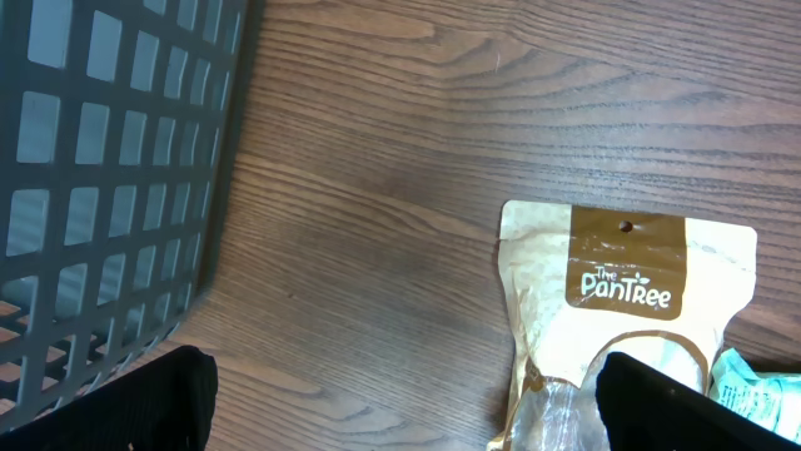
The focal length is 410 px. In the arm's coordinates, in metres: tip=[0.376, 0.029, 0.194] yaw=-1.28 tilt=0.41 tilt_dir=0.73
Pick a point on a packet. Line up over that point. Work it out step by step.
Packet: at (630, 282)
Where the gripper would land: (452, 251)
Offset right in the picture ≈ 0.109 m
Offset up in the picture ≈ -0.011 m
Picture right, in the arm's axes = (cos(yaw), sin(yaw)) = (cos(-1.28), sin(-1.28)) = (0.287, -0.958)
Picture up, in the arm's axes = (-sin(yaw), cos(yaw)) = (0.958, 0.287)
Move = offset right · picture right + offset up · picture up = 0.109 · (0.287, -0.958) + (-0.011) · (0.958, 0.287) = (0.021, -0.108) m
Goal = tip + move = (0.376, 0.029) + (0.021, -0.108) = (0.397, -0.079) m
Distance to move = √(0.021² + (-0.108)²) = 0.110 m
Lined up already (within 0.02 m)? 0.110 ≥ 0.02, so no
